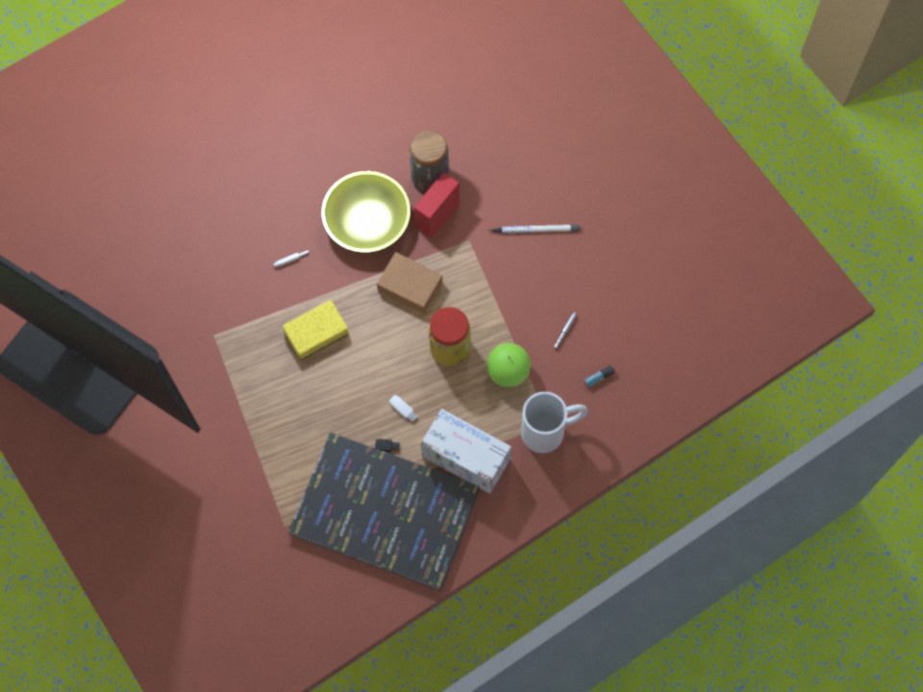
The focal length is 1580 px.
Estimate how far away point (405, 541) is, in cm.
239.9
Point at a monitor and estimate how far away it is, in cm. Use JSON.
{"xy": [80, 357], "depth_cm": 250.9}
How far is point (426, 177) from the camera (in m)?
2.552
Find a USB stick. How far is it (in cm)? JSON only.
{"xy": [403, 408], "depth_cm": 248.0}
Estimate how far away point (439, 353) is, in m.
2.462
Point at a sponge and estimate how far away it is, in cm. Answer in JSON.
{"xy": [315, 330], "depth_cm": 250.5}
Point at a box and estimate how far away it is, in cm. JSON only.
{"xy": [465, 451], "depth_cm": 239.1}
